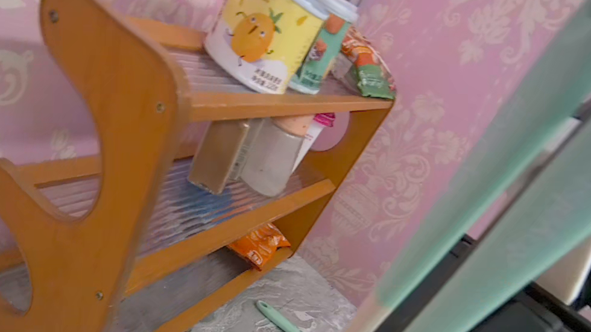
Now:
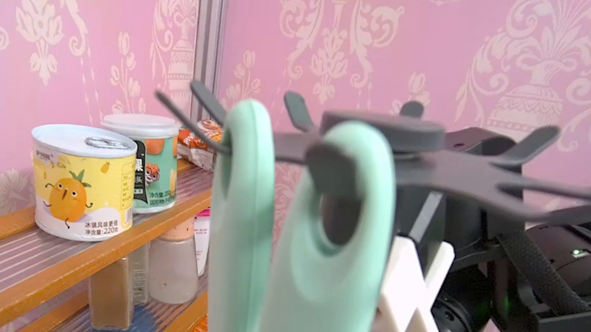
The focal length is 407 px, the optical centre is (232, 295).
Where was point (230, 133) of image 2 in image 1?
moved
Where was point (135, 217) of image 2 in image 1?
[287, 87]
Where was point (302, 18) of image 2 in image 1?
out of view
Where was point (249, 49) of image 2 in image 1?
out of view
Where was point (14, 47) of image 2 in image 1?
out of view
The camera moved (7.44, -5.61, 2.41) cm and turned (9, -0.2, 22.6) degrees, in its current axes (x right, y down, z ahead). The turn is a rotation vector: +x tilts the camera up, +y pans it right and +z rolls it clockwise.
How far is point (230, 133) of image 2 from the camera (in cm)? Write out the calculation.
Same point in image 1: it moved, so can't triangulate
Depth ~ 8.6 cm
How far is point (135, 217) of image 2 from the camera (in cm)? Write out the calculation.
Same point in image 1: (287, 87)
Lens distortion: small, but non-square pixels can throw off triangulation
Depth ~ 36.0 cm
